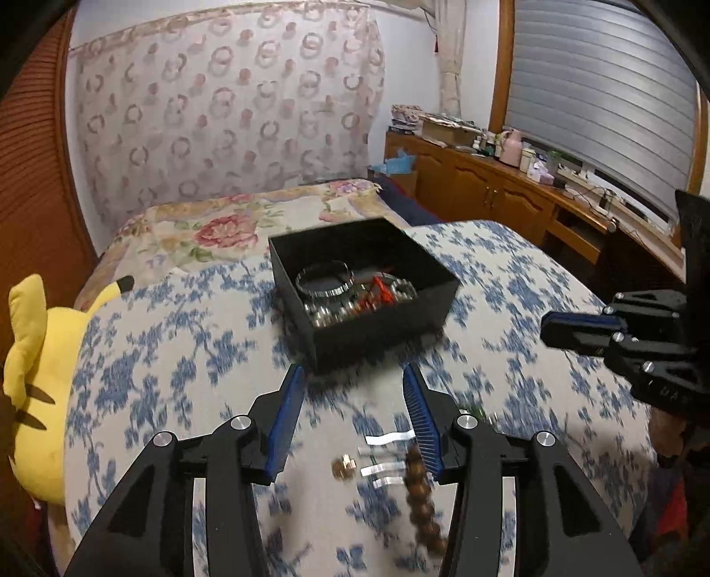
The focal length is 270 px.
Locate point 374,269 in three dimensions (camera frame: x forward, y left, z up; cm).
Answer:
(31.2, -2.3, 3.8)

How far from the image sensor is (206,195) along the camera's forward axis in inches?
66.16

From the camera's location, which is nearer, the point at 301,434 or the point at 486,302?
the point at 301,434

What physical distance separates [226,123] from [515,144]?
1.886 meters

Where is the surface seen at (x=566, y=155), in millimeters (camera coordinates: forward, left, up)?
(1142, -1331, 923)

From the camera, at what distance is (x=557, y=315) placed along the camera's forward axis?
0.424 ft

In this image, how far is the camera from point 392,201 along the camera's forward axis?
1235 millimetres

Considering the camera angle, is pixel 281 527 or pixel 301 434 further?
pixel 301 434

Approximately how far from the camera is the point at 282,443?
75 millimetres

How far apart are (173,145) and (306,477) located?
2.055 m

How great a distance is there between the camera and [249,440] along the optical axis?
0.225 feet

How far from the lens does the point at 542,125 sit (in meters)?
1.190

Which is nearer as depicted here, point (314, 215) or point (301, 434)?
point (301, 434)

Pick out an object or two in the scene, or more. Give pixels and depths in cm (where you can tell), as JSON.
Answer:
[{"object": "brown bead bracelet", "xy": [422, 493]}, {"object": "blue-flowered cloth", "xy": [177, 355], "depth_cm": 20.4}, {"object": "black box", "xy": [364, 284]}, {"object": "yellow plush toy", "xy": [35, 377]}, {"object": "silver bangle", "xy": [323, 277]}]

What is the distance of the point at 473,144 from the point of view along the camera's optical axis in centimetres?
151.0

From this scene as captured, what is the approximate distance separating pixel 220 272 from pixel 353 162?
6.682 feet

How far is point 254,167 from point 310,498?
6.789 ft

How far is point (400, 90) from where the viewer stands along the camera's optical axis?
68.93 inches
